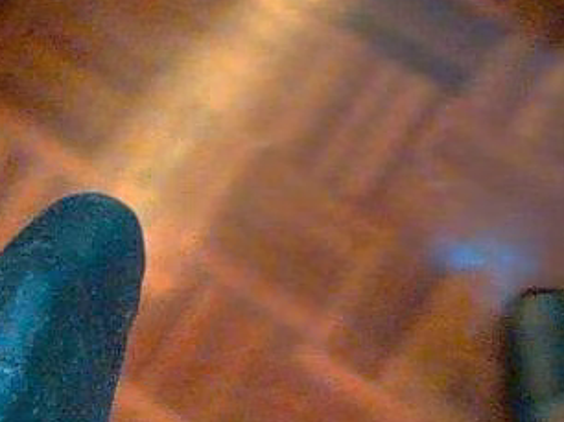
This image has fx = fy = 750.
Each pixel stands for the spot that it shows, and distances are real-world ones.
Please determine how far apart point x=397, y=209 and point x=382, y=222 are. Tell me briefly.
As the crow flies, point x=397, y=209 to point x=382, y=222 is 0.018 metres.

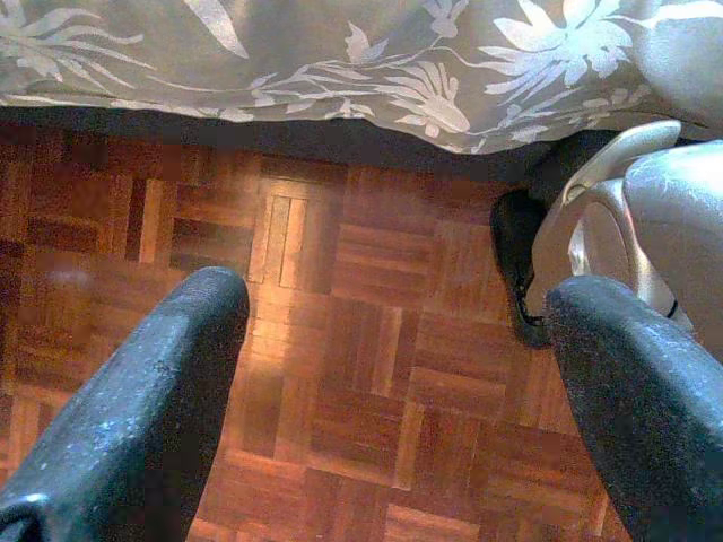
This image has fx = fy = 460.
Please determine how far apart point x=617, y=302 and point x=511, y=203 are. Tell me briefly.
As the crow flies, point x=617, y=302 to point x=511, y=203 is 0.532 metres.

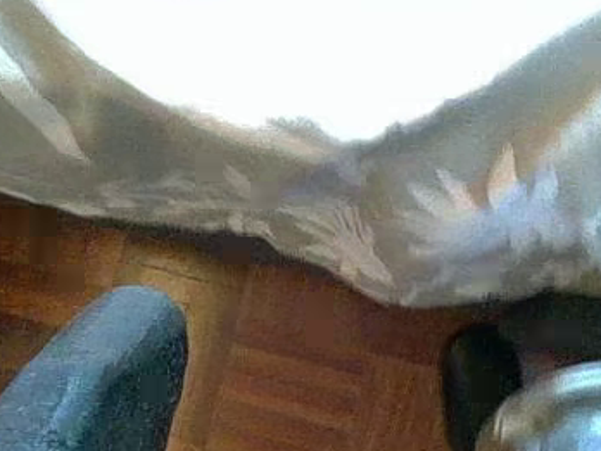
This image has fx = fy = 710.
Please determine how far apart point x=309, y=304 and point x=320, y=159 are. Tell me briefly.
As the crow flies, point x=309, y=304 to point x=320, y=159 is 0.444 metres.

